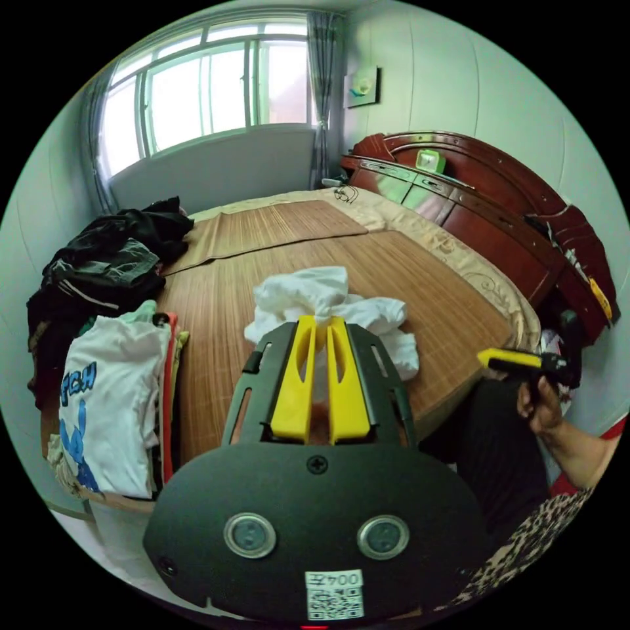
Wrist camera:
I want to know how far the point at (377,426) is from the camera. Answer in m. Answer in a sentence. That's 0.062 m.
From the camera, how far is the point at (466,396), in m? Answer in a sentence. The depth is 0.363 m.
What's the distance from my viewpoint to the point at (438,226), in m? Tell me briefly. About 0.810 m.
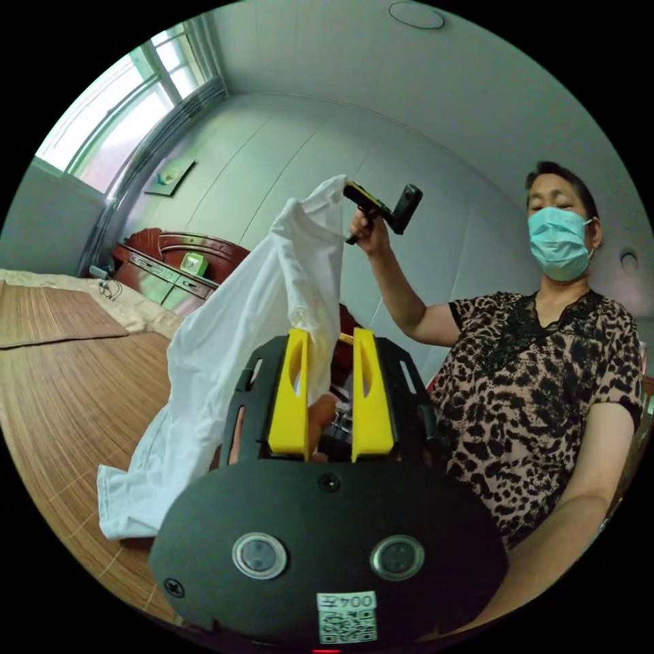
I want to know how far the point at (231,245) is from the camera. Answer in m. Answer in a sentence. That's 1.288 m.
From the camera, how far is the point at (394,172), in m? Answer in a sentence. The depth is 1.334 m.
What's the distance from my viewpoint to the point at (488,268), in m? Tell me briefly. About 1.490 m.
